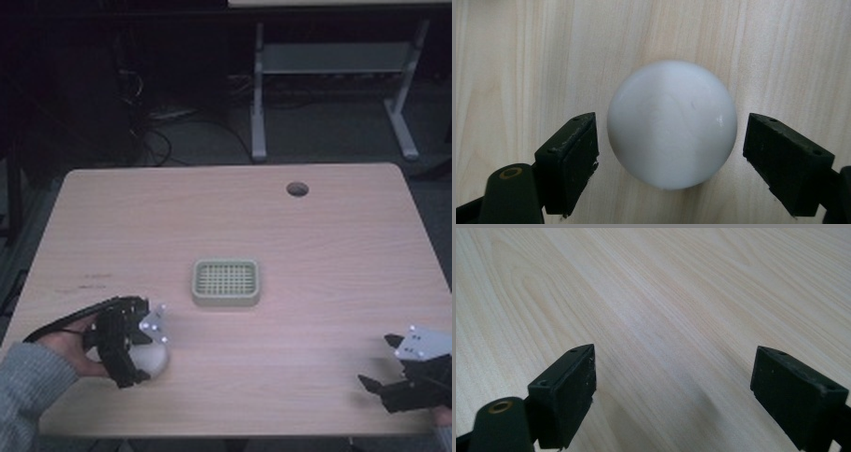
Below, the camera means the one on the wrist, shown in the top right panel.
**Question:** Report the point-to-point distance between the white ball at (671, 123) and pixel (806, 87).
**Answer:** About 9.2 cm

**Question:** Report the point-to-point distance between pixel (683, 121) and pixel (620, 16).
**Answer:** About 8.1 cm

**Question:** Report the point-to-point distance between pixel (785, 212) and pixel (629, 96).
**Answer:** About 12.8 cm

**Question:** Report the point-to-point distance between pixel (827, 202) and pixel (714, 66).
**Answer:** About 8.7 cm

